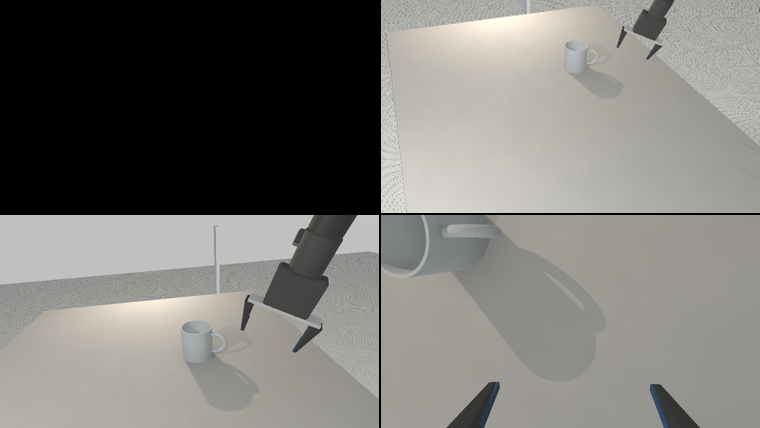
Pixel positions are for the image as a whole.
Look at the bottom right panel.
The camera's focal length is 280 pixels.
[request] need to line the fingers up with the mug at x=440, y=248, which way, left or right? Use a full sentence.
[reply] With the gripper as reference, the mug at x=440, y=248 sits to the left.
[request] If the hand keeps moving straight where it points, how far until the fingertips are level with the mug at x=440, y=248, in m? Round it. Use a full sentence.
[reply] Along the gripper's pointing direction, the mug at x=440, y=248 lies ahead of the fingertips by 0.10 metres.
